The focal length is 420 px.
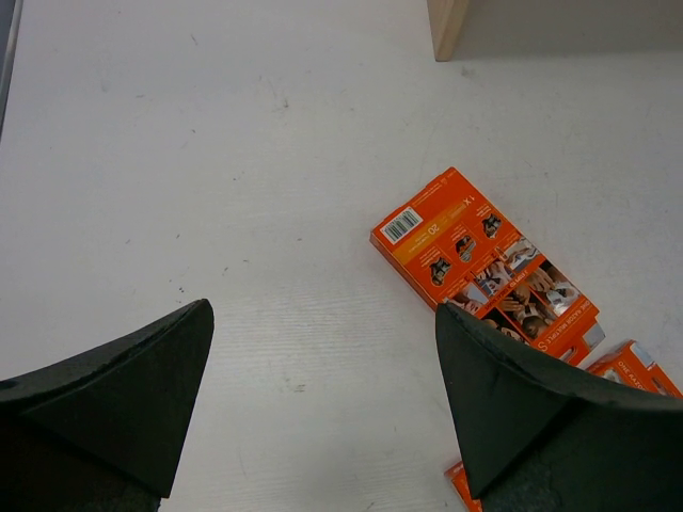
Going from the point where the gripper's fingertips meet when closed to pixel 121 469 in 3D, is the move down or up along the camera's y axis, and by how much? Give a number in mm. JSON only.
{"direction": "down", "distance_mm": 27}

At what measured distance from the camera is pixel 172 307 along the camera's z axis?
36.4 centimetres

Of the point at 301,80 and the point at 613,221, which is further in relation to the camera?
the point at 301,80

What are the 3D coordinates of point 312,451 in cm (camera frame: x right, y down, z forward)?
(-2.1, 15.1, 33.1)

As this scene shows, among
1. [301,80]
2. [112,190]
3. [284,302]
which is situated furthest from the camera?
[301,80]

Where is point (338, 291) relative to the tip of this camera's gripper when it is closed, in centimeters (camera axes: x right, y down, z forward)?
(0.5, 1.0, 21.9)

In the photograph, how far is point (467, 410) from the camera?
114 millimetres

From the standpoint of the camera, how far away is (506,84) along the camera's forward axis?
1.415 ft

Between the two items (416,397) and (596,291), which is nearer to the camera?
(416,397)

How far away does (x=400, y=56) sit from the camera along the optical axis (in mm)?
442

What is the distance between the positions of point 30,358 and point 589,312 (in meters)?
0.47

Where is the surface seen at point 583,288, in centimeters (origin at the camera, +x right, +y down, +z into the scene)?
(21.6, 2.5, 36.9)

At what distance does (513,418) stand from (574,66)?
47.5 centimetres

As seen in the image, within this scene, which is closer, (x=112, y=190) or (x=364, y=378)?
(x=364, y=378)

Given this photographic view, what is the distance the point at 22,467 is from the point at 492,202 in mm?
392

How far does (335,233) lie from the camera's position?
0.38m

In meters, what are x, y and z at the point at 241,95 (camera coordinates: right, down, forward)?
(-0.100, -0.169, 0.427)

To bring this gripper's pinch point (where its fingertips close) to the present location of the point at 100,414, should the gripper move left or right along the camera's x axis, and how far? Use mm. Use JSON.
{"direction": "left", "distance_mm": 40}

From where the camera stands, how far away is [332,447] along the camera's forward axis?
1.089ft

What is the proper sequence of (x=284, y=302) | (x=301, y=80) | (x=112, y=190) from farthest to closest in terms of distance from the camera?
1. (x=301, y=80)
2. (x=112, y=190)
3. (x=284, y=302)

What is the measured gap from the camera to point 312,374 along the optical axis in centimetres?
34.8

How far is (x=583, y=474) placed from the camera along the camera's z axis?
0.206ft

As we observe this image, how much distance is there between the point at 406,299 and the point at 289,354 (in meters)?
0.11

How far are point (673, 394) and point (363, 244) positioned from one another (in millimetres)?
281

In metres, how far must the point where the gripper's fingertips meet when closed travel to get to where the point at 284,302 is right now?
0.22

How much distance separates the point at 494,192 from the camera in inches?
15.59

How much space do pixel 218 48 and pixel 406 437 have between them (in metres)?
0.43
